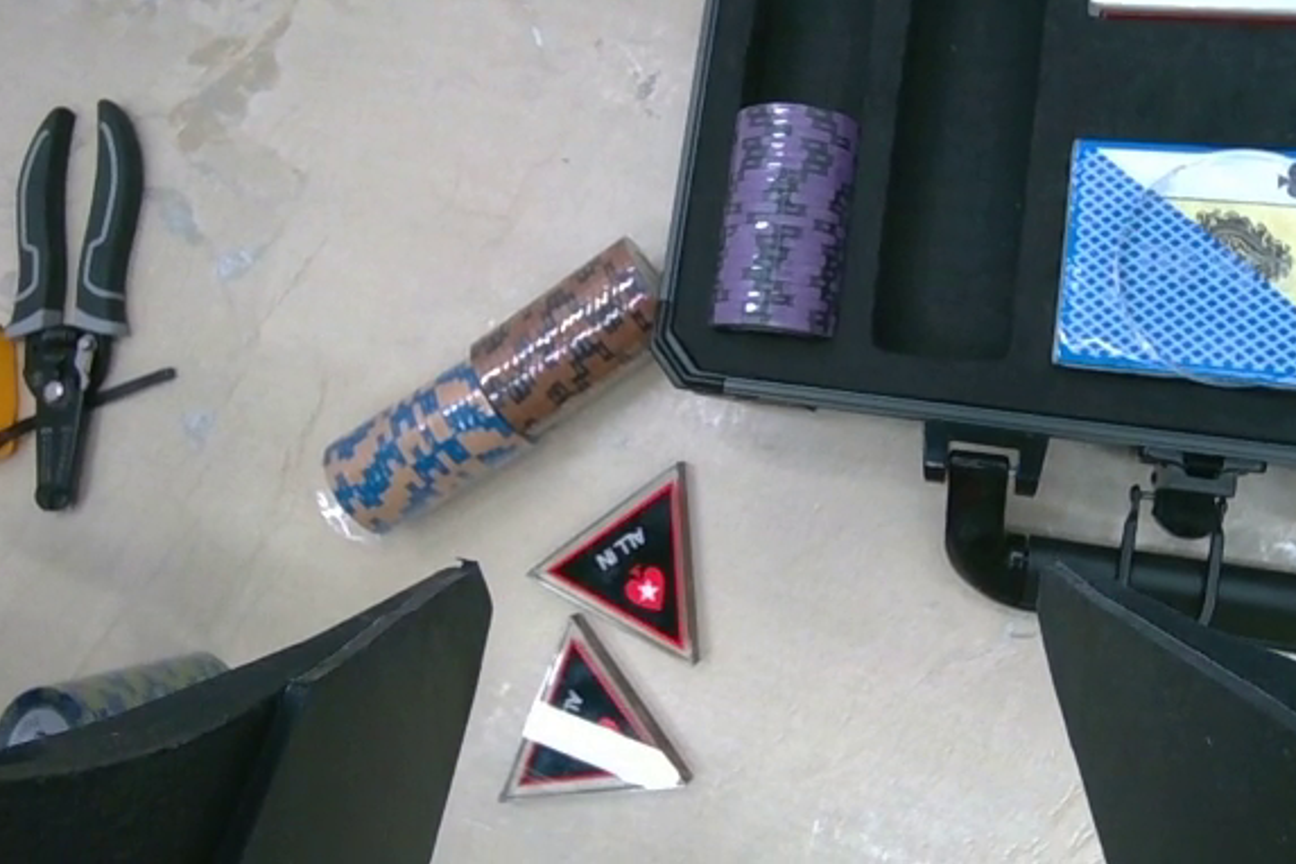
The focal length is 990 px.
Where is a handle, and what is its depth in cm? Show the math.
Position in the image: (44, 166)
Edges: (33, 333), (52, 112)
Span in pixels = sqrt((52 - 33)^2 + (333 - 112)^2) = 222 px
True span ≈ 9.9 cm
Distance from the camera = focal length * true span / span in pixels = 990 * 9.9 / 222 = 44.1 cm
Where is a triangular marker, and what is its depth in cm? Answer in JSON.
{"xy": [616, 571], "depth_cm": 35.2}
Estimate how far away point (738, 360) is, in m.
0.306
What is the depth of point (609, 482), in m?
0.364
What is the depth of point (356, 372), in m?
0.393
